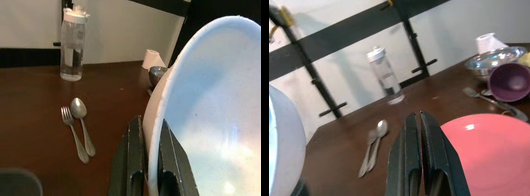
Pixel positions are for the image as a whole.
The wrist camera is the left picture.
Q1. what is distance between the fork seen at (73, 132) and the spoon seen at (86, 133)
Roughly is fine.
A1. 3 centimetres

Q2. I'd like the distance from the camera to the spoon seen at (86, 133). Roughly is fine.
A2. 38 centimetres

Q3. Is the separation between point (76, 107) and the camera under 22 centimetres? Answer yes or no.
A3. no

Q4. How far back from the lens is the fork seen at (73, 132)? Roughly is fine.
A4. 37 centimetres

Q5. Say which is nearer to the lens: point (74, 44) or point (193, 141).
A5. point (193, 141)

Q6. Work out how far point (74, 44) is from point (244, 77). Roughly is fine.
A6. 50 centimetres

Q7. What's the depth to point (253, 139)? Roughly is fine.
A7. 15 centimetres

